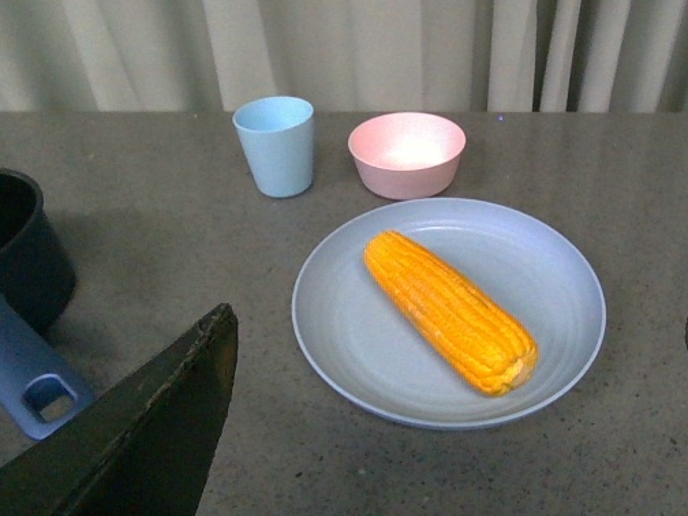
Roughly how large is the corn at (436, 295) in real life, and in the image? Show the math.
Physical size ≈ 15.1 cm
Edge pixels: (377, 236), (524, 382)
Size in the image = √((524 - 377)² + (382 - 236)²) = 207 px
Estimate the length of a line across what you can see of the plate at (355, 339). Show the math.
Physical size ≈ 21.6 cm
Edge pixels: (292, 313), (605, 313)
Size in the image = 605 - 292 = 313 px
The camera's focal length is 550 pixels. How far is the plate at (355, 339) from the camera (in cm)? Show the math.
Depth = focal length · physical size / size in the image = 550 · 21.6 / 313 = 38.0 cm
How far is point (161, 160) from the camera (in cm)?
61.2
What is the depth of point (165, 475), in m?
0.076
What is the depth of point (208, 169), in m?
0.591
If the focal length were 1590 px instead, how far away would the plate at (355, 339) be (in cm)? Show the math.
Depth = focal length · physical size / size in the image = 1590 · 21.6 / 313 = 109.7 cm
